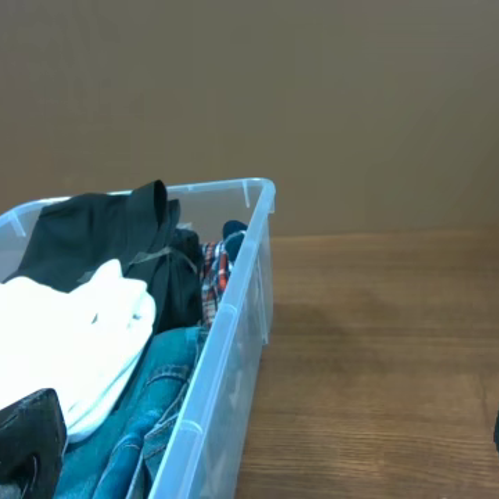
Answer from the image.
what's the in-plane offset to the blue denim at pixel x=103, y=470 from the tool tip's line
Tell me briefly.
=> Roughly 0.087 m to the left and 0.107 m down.
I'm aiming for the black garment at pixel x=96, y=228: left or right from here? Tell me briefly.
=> I'd say left.
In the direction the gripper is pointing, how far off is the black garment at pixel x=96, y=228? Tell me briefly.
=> Looks like 0.313 m.
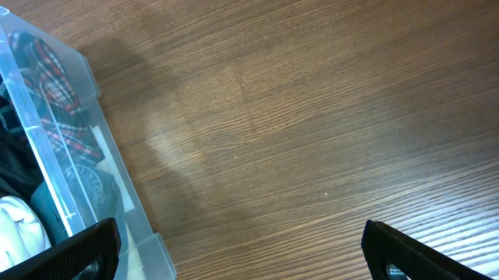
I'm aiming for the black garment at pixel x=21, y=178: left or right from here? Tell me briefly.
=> I'd say left.
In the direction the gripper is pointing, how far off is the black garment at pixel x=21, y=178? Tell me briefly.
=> Looks like 0.126 m.
